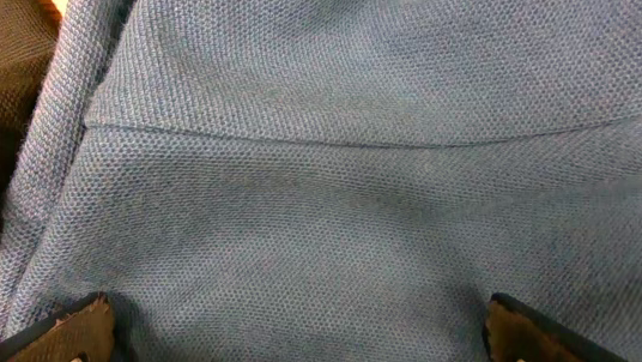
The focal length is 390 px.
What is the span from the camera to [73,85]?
0.090m

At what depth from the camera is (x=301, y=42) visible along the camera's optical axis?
0.100 meters

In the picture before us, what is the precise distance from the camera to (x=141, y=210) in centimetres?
9.1

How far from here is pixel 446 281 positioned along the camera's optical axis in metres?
0.104

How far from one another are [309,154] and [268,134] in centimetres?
1.1

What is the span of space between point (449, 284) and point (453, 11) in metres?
0.072

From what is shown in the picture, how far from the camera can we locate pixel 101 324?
8.8 centimetres

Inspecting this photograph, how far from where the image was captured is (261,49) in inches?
3.83

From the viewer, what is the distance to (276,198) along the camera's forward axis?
9.9 centimetres

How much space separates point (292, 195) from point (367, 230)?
2.2 cm

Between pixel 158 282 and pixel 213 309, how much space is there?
0.053 ft

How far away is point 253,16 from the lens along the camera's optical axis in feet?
0.308

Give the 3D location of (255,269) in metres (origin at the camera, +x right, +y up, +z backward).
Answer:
(-0.017, -0.022, -0.099)

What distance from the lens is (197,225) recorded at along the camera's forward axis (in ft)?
0.319

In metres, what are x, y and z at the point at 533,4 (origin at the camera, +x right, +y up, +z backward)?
(0.056, 0.047, -0.104)

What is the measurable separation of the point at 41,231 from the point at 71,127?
0.027m

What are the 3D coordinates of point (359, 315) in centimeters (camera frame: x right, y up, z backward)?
(1.0, -3.4, -10.0)

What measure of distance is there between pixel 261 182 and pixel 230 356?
0.046m
